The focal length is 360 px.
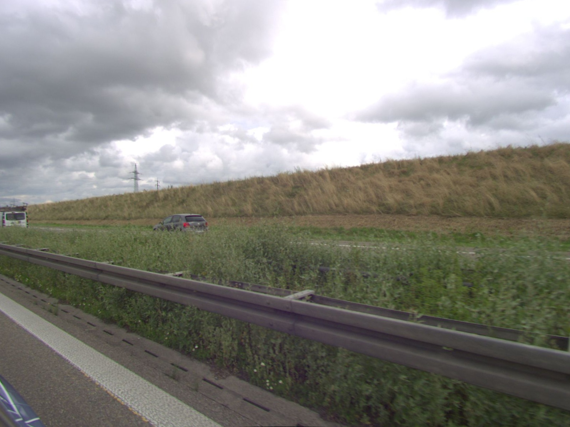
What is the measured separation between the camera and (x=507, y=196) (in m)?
19.8

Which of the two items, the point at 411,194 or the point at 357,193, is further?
the point at 357,193

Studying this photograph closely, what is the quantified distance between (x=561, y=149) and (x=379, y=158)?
12.0 m

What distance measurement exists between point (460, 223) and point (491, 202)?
2.19 metres

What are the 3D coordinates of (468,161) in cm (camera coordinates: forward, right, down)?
(2492, 1287, -356)

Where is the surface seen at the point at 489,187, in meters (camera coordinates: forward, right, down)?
(21.24, 12.23, -1.53)

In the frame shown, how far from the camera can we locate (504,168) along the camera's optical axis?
72.5ft

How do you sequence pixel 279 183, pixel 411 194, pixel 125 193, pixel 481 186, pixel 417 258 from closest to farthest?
1. pixel 417 258
2. pixel 481 186
3. pixel 411 194
4. pixel 279 183
5. pixel 125 193

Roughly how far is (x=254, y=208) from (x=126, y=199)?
3428cm

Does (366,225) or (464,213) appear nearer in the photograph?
(464,213)

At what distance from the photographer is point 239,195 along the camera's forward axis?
3775cm

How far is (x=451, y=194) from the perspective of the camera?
71.7ft

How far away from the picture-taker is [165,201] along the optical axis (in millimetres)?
47917

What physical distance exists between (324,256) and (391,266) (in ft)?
3.67

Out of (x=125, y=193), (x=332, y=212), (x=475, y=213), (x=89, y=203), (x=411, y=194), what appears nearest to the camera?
(x=475, y=213)

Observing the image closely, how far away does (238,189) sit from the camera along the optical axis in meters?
39.1

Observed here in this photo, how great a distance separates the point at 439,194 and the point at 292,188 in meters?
14.3

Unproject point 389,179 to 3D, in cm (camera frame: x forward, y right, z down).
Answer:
(2681, 788, -248)

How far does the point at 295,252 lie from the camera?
5.11 meters

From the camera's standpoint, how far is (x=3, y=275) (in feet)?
31.0

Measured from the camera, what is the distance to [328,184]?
3028cm

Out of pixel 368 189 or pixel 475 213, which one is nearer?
pixel 475 213

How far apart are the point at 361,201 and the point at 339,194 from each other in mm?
3033
